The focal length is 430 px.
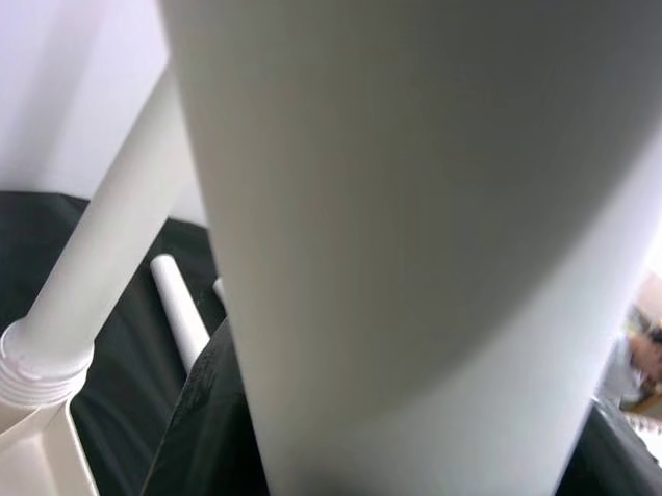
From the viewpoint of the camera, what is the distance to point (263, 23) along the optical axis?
42mm

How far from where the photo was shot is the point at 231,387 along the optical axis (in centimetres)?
6.7

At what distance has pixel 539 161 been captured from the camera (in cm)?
4.3

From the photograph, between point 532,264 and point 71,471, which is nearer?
point 532,264

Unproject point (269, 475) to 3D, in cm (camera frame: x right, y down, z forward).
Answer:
(-1.0, 3.7, 6.8)

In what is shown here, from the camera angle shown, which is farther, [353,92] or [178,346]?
[178,346]

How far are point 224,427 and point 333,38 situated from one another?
55 mm

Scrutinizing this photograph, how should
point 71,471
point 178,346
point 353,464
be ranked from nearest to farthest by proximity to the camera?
1. point 353,464
2. point 71,471
3. point 178,346

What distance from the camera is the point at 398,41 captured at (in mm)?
40

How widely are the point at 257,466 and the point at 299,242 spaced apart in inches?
1.56

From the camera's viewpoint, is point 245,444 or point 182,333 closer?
point 245,444

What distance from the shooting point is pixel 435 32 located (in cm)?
3.9

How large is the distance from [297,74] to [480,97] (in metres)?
0.018

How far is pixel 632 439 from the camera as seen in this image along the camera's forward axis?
65mm

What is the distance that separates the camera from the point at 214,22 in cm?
4.4

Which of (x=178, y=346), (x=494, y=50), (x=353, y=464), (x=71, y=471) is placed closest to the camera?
(x=494, y=50)

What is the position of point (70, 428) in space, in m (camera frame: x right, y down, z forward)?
(-0.208, 0.145, 0.336)

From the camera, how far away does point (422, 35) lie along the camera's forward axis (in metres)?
0.040

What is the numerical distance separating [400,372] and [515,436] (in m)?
0.023

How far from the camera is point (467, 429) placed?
0.057m

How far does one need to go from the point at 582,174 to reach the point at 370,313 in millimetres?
28

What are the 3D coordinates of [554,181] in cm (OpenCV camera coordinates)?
(2.4, -0.7, 4.4)
